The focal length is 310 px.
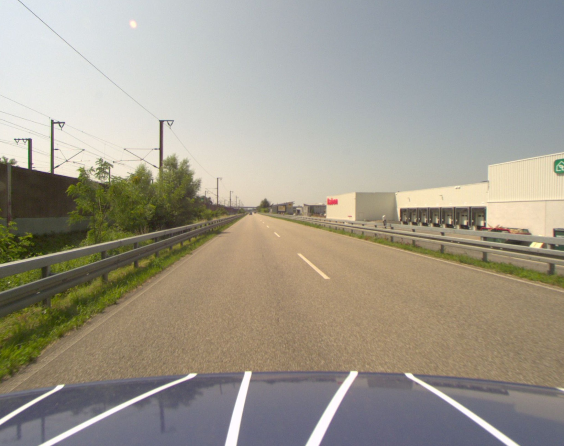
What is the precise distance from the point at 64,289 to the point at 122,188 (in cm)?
811

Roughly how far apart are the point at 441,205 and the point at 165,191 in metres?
64.4

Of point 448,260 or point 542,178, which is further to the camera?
point 542,178

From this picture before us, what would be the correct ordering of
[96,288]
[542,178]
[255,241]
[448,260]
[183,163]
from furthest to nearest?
[542,178] > [183,163] > [255,241] > [448,260] > [96,288]

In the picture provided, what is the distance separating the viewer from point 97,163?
41.2 ft

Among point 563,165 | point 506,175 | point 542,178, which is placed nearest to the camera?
point 563,165

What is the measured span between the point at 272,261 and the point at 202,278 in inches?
118

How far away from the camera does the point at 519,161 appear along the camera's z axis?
111 feet

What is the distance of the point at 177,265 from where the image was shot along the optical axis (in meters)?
9.83

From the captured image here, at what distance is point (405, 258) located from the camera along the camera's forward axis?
36.0 feet

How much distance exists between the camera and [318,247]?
1411 centimetres

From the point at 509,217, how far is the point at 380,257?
30772mm

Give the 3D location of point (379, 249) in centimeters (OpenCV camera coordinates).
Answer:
(385, 107, 1331)

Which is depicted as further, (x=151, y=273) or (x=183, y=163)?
(x=183, y=163)

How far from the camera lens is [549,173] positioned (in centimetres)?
3103

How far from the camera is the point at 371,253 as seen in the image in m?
12.2

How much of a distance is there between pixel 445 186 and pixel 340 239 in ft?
198

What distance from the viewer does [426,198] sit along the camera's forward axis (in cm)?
7565

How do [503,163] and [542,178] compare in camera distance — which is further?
[503,163]

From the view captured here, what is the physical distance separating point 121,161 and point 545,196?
4243cm

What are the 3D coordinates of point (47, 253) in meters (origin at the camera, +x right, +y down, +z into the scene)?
(-9.91, 1.28, 12.12)

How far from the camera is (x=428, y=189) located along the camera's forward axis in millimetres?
74856

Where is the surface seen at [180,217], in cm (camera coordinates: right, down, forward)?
(-819, -41, 2396)
